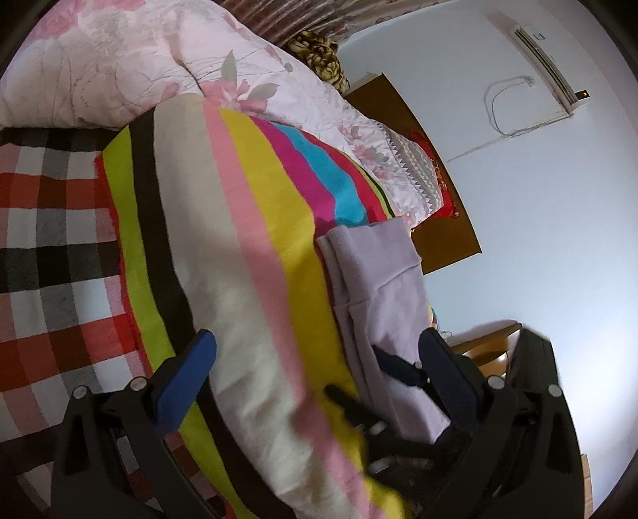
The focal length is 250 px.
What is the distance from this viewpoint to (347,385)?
0.637 ft

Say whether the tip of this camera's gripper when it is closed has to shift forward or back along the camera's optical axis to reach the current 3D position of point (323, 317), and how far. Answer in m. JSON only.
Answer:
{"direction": "forward", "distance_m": 0.068}

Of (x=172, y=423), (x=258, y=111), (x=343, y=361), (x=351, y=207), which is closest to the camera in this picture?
(x=172, y=423)

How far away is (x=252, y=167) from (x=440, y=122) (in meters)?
1.781

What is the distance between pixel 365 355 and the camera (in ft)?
0.650

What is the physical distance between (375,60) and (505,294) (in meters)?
2.082

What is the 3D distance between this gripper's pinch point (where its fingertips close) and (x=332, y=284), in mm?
90

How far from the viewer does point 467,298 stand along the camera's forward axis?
153.4cm

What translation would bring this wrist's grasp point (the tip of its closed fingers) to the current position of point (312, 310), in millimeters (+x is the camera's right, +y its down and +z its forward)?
(-4, 3, 63)

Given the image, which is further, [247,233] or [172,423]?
[247,233]

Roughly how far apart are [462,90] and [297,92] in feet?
5.398

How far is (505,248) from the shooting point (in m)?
1.347

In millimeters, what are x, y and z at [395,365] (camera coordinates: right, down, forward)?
(72, 94, 204)

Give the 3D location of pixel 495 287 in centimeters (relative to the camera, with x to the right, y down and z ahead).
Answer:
(126.8, 18.1, 142.0)

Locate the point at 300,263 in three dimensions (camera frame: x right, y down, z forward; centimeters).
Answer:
(-1.4, 0.1, 19.6)

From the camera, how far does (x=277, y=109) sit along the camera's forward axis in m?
0.387

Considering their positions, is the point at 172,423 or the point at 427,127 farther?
the point at 427,127

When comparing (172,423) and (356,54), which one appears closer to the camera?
(172,423)

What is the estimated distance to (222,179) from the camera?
0.176 metres

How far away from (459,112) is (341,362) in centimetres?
189.2

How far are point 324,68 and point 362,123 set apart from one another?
583 millimetres

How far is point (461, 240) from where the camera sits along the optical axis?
1.471 m

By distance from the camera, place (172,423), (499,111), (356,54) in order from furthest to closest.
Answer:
(356,54)
(499,111)
(172,423)

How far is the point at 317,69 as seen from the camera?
50.38 inches

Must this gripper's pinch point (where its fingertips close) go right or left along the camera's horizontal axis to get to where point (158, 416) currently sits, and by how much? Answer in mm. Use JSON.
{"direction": "left", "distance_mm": 57}

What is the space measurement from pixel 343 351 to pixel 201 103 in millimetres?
281

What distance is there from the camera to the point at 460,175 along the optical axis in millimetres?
1422
